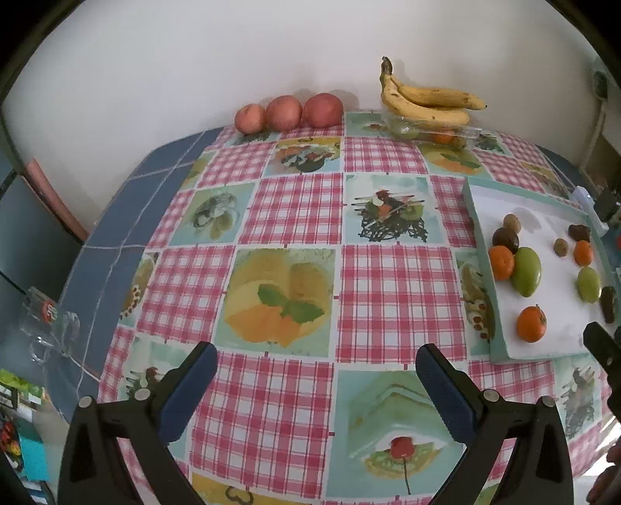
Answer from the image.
Operator: If you measured from the camera, would the spot at pixel (326, 166) or the spot at pixel (231, 145) be closer?
Robot: the spot at pixel (326, 166)
Operator: Distance between the spot at pixel (429, 462) and the spot at pixel (211, 359) please
[cm]
Robot: 18.5 centimetres
Operator: What distance is there between the spot at pixel (211, 325) and the spot at pixel (326, 166)? [cm]
Robot: 26.1 centimetres
Operator: How far does the spot at pixel (394, 234) lie from the point of view of this shot? [cm]
Robot: 25.1 centimetres
Operator: In terms of distance from the camera, by what margin does the spot at pixel (429, 462) exceed the spot at pixel (211, 359)? [cm]
Robot: 3.8 centimetres
